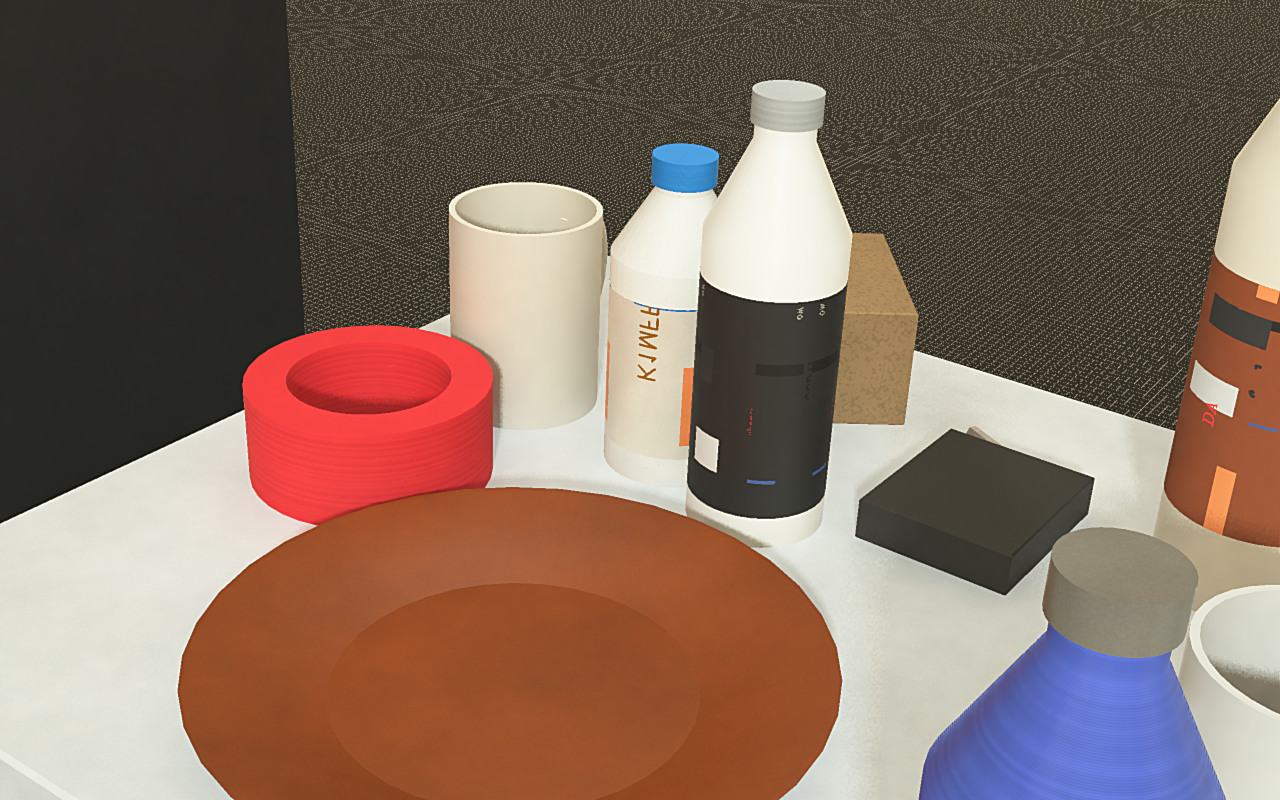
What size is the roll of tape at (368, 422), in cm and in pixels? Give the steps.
Actual size ≈ 11.1 cm
Endpoints: (246, 432), (492, 413)
Apparent size = √((492 − 246)² + (432 − 413)²) = 247 px
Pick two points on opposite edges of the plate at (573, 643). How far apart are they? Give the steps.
Actual size ≈ 24.6 cm
Endpoints: (187, 643), (834, 643)
Apparent size = 834 − 187 = 647 px
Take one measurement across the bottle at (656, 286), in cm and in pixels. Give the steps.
Actual size ≈ 15.9 cm
Endpoints: (636, 481), (672, 144)
Apparent size = √((672 − 636)² + (481 − 144)²) = 339 px
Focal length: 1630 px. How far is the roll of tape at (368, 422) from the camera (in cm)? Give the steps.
Distance from the camera = focal length × actual size / apparent size = 1630 × 11.1 / 247 = 73.3 cm
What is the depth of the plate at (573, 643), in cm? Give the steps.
Distance from the camera = focal length × actual size / apparent size = 1630 × 24.6 / 647 = 62.0 cm
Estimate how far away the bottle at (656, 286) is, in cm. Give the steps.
Distance from the camera = focal length × actual size / apparent size = 1630 × 15.9 / 339 = 76.5 cm
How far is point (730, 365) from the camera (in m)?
0.695
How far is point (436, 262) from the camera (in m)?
2.696
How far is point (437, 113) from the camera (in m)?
3.418
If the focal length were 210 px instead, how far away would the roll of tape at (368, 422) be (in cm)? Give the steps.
Distance from the camera = focal length × actual size / apparent size = 210 × 11.1 / 247 = 9.4 cm
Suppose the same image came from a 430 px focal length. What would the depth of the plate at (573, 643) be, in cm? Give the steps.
Distance from the camera = focal length × actual size / apparent size = 430 × 24.6 / 647 = 16.3 cm
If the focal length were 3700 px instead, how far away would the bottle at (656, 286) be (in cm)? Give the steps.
Distance from the camera = focal length × actual size / apparent size = 3700 × 15.9 / 339 = 173.5 cm
